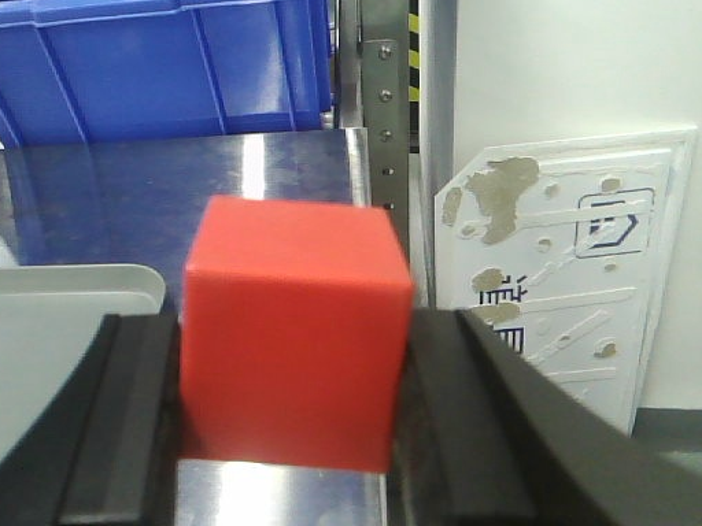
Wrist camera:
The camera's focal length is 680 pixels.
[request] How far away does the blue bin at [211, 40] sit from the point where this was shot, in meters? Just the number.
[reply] 0.564
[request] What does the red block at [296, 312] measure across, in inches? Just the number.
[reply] 1.3
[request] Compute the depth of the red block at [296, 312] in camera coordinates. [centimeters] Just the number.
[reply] 9.5
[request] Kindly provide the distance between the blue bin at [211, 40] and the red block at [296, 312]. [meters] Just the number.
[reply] 0.491
